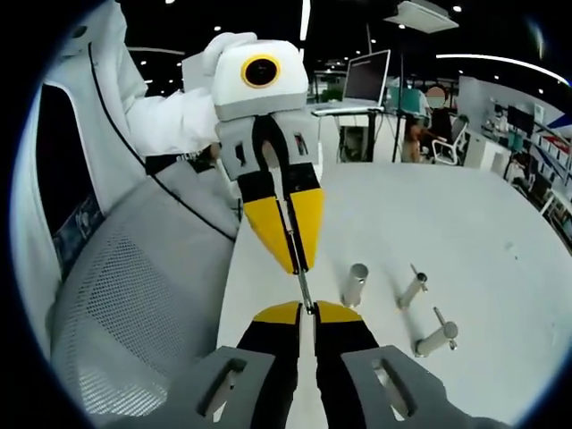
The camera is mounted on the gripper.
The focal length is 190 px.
Q: What is the distance between the camera and point (299, 290)? (Unit: cm)
A: 23.7 centimetres
Q: What is the distance between the camera and point (207, 291)? (Unit: cm)
A: 24.2 centimetres
Q: What is the distance between the camera and point (172, 281)? (Unit: cm)
A: 20.0 centimetres
Q: What is the distance between the camera and point (406, 352)? (Unit: cm)
A: 14.9 centimetres
Q: What is the distance between the camera and point (303, 163)? (Unit: cm)
A: 12.6 centimetres
